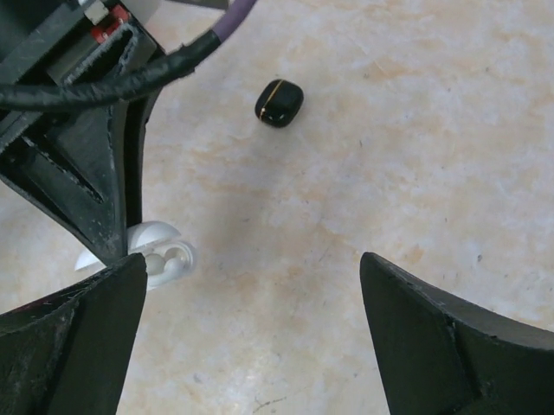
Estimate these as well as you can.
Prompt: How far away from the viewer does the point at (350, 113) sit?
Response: 409 mm or so.

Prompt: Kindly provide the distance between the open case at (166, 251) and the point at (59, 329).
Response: Around 139 mm.

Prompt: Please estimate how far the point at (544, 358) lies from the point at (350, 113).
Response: 377 mm

